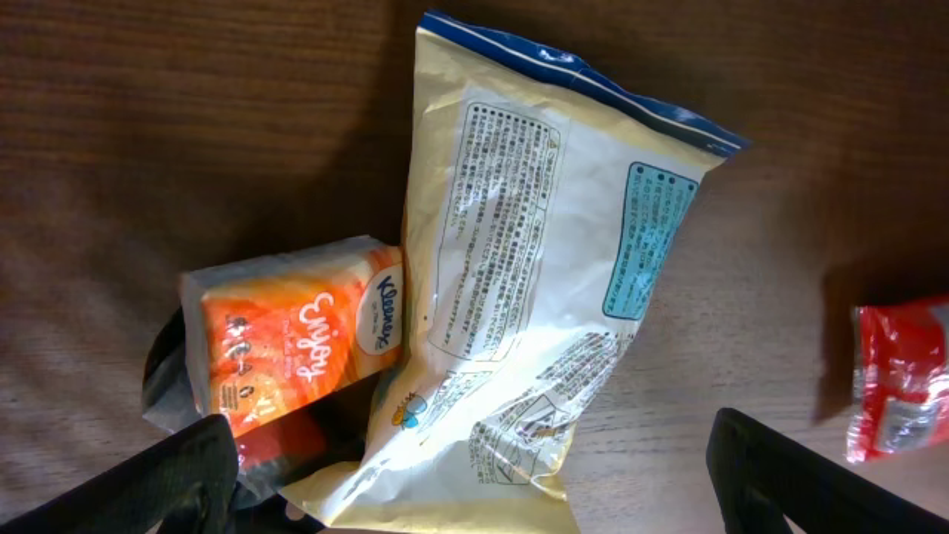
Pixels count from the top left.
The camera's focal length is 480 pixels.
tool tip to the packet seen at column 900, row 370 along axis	135 millimeters
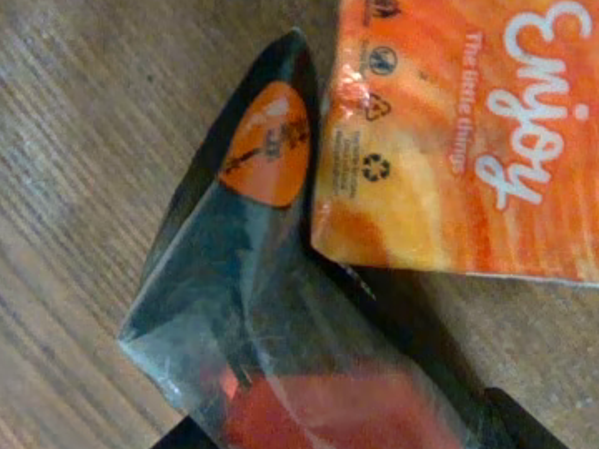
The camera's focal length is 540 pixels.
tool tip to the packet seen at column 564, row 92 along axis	10 millimeters
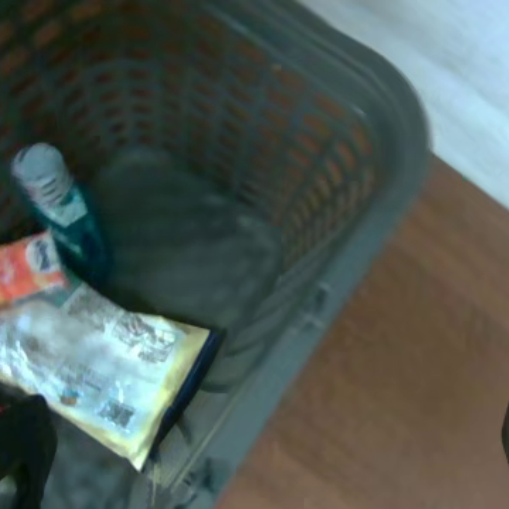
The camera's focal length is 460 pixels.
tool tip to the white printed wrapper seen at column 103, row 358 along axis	259 millimeters
